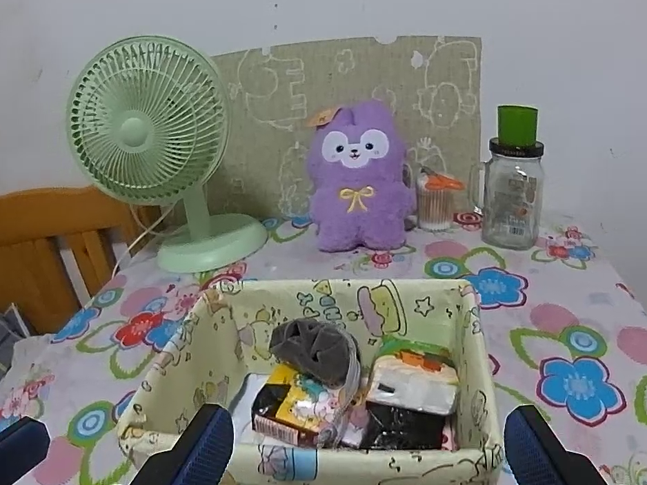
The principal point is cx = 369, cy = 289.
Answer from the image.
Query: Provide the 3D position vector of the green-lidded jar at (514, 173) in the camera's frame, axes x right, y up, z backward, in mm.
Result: (184, 157, -493)
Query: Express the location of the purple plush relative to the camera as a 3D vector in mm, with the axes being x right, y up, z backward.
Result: (-7, 125, -534)
